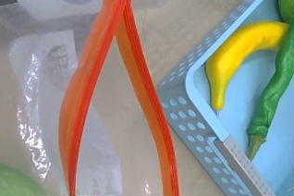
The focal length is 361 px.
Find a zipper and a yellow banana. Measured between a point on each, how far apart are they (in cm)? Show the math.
Zipper: pixel (84, 85), depth ≈ 13.8 cm
Yellow banana: pixel (238, 49), depth ≈ 37.2 cm
Difference in the image plane ≈ 17.1 cm
Depth difference = 37.2 − 13.8 = 23.4 cm
Distance = √(difference in the image plane² + depth difference²) = √(17.1² + 23.4²) = 29.0 cm
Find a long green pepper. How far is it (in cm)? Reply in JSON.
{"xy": [293, 49], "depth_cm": 37.8}
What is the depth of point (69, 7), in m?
0.185
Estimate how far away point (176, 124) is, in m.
0.355
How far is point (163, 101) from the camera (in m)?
0.348
